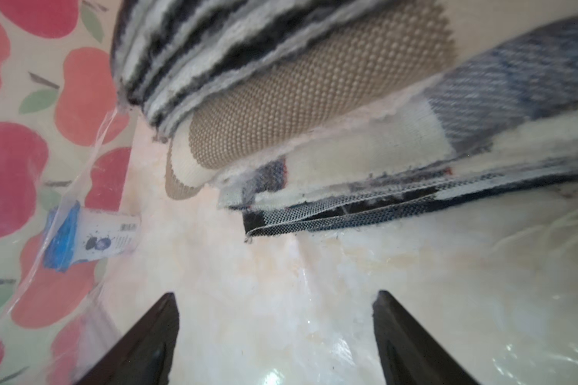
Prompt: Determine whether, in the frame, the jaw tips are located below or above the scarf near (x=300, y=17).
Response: below

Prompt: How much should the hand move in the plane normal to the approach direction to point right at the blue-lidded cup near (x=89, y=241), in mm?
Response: left 267, down 176

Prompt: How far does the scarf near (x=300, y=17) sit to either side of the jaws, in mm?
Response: right 8

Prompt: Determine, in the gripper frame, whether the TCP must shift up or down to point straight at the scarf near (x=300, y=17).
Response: up

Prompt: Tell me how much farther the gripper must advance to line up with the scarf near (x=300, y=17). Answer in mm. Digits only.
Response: 22

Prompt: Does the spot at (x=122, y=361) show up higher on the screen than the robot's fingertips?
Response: no

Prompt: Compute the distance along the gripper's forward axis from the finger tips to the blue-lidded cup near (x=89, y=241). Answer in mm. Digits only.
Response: 226

